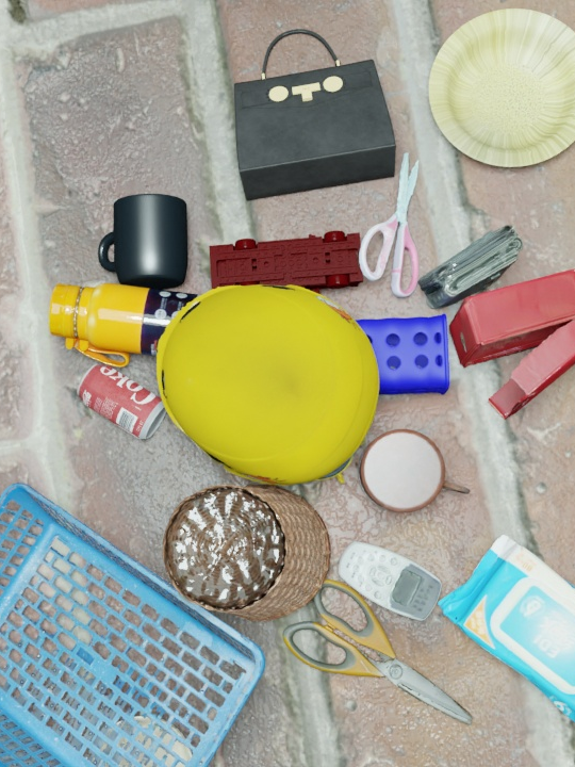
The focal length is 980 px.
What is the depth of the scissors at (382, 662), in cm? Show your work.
Edges: (319, 592), (471, 723)
Real size across the line of sight ≈ 22.2 cm
Apparent size = √((471 − 319)² + (723 − 592)²) = 201 px
Distance = focal length × real size ÷ apparent size = 980 × 22.2 ÷ 201 = 108.2 cm
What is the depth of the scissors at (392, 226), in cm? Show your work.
Edges: (406, 153), (405, 297)
Real size across the line of sight ≈ 16.4 cm
Apparent size = √((406 − 405)² + (297 − 153)²) = 144 px
Distance = focal length × real size ÷ apparent size = 980 × 16.4 ÷ 144 = 111.6 cm
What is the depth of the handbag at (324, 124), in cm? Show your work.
Edges: (299, 28), (299, 192)
Real size across the line of sight ≈ 19.2 cm
Apparent size = 192 − 28 = 164 px
Distance = focal length × real size ÷ apparent size = 980 × 19.2 ÷ 164 = 114.7 cm
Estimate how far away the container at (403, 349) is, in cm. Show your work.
Edges: (357, 322), (447, 322)
Real size across the line of sight ≈ 10.0 cm
Apparent size = 447 − 357 = 90 px
Distance = focal length × real size ÷ apparent size = 980 × 10.0 ÷ 90 = 108.9 cm
